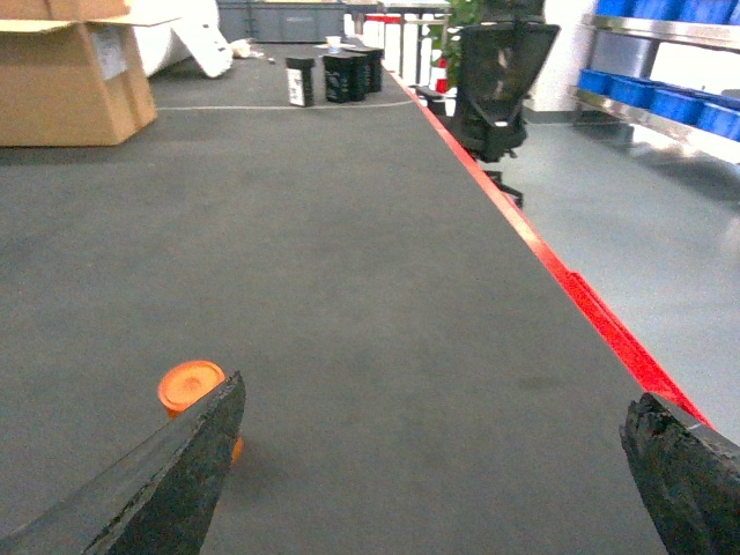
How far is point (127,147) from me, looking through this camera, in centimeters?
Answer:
approx. 104.0cm
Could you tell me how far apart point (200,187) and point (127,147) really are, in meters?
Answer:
approx. 0.329m
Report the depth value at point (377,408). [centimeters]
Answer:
approx. 41.9cm
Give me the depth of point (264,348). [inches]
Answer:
approx. 19.1in
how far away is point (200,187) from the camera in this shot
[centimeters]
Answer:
approx. 85.4cm
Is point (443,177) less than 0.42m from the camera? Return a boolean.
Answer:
false
